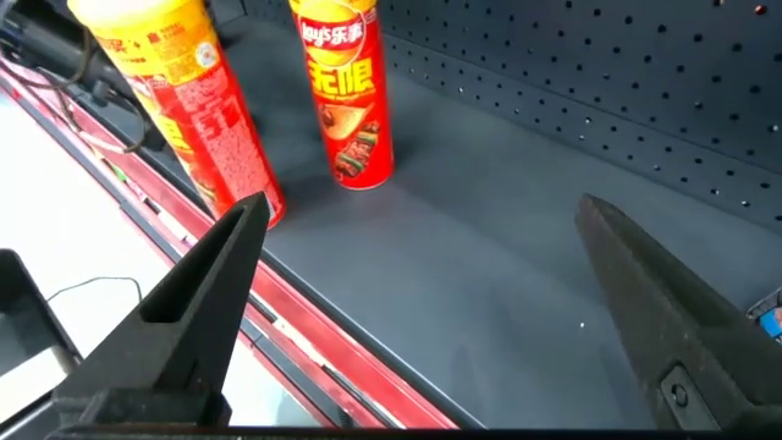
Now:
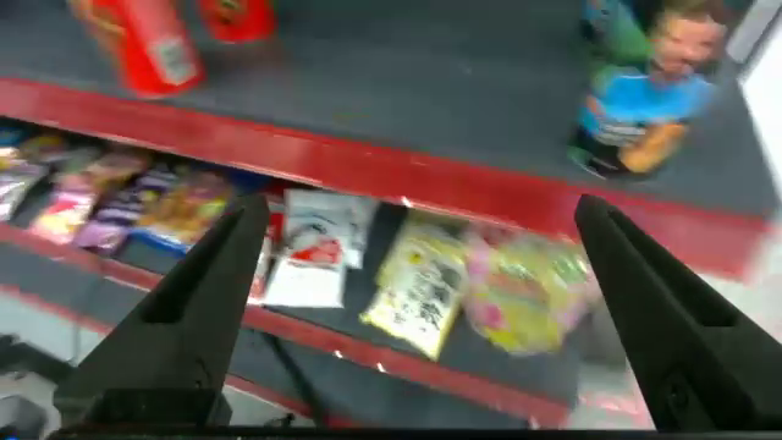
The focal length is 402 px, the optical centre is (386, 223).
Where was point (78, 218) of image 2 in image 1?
hidden
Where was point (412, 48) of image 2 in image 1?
[528, 267]
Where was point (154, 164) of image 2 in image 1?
hidden
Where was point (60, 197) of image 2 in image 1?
hidden
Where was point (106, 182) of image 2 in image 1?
hidden
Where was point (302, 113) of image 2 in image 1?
[386, 335]
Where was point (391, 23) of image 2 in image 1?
[516, 212]
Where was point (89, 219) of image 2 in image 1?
hidden
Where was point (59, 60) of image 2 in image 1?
hidden
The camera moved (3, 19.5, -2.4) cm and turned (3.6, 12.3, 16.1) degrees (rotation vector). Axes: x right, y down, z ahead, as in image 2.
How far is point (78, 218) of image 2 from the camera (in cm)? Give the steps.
Match in image 1: hidden, so can't triangulate
Depth by eye ≈ 80.8 cm
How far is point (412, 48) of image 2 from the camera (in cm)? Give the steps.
Match in image 1: (528, 267)
Lens distortion: small
With the camera's turn undone = (528, 267) rotated by (-3.6, -12.3, -16.1) degrees = (448, 262)
Shift in y = 262 - 48 = 214 px
Pixels from centre = 262 - 223 = 39 px
Depth = (focal length * move down - pixels from centre * move ahead) / shift = (402 * 19.5 - 39 * (-2.4)) / 214 = (7839 - (-93.6)) / 214 = 7932.6 / 214 = 37.1 cm
